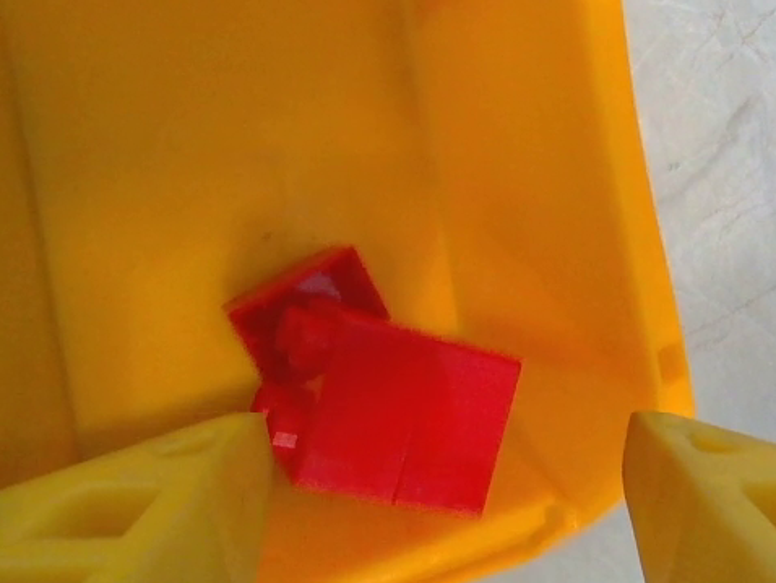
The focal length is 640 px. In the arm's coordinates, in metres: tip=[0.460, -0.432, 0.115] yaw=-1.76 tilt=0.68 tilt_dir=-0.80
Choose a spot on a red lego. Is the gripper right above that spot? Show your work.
Red lego: pixel (383, 411)
Going straight down, the gripper lands at: (382, 409)
Offset right in the picture ≈ 0.000 m
Offset up in the picture ≈ 0.000 m
Picture right, in the arm's axes = (cos(yaw), sin(yaw)) = (cos(-1.76), sin(-1.76)) = (-0.188, -0.982)
Picture up, in the arm's axes = (-sin(yaw), cos(yaw)) = (0.982, -0.188)
Move = offset right × picture right + offset up × picture up = 0.000 × (-0.188, -0.982) + 0.000 × (0.982, -0.188) = (0.000, 0.000) m
Target = tip + move = (0.460, -0.432) + (0.000, 0.000) = (0.460, -0.432) m
Length of the move = √(0.000² + 0.000²) = 0.000 m
Lined up (within 0.02 m)? 0.000 < 0.02, so yes
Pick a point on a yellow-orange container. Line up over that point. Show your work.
Yellow-orange container: pixel (241, 43)
Going straight down, the gripper lands at: (382, 409)
Offset right in the picture ≈ -0.020 m
Offset up in the picture ≈ 0.083 m
Picture right, in the arm's axes = (cos(yaw), sin(yaw)) = (cos(-1.76), sin(-1.76)) = (-0.188, -0.982)
Picture up, in the arm's axes = (-sin(yaw), cos(yaw)) = (0.982, -0.188)
Move = offset right × picture right + offset up × picture up = -0.020 × (-0.188, -0.982) + 0.083 × (0.982, -0.188) = (0.085, 0.004) m
Target = tip + move = (0.460, -0.432) + (0.085, 0.004) = (0.545, -0.428) m
Length of the move = √(0.085² + 0.004²) = 0.085 m
Lined up to begin with (within 0.02 m)? 0.085 ≥ 0.02, so no
